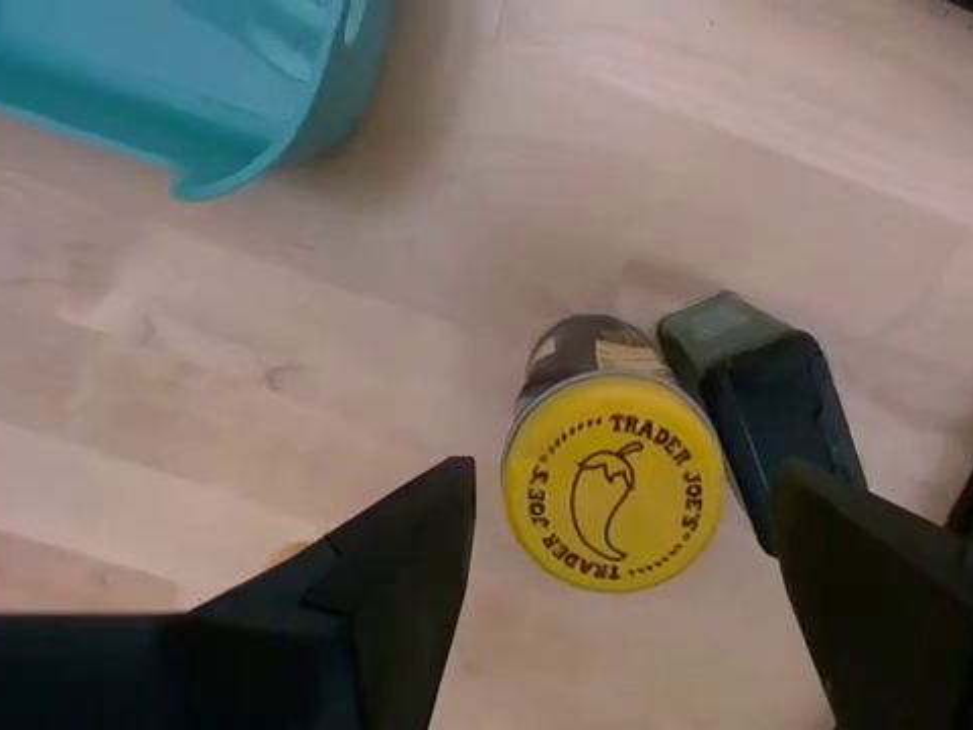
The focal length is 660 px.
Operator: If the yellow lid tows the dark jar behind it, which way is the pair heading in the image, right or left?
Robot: Left
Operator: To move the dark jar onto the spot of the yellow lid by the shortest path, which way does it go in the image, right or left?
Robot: Left
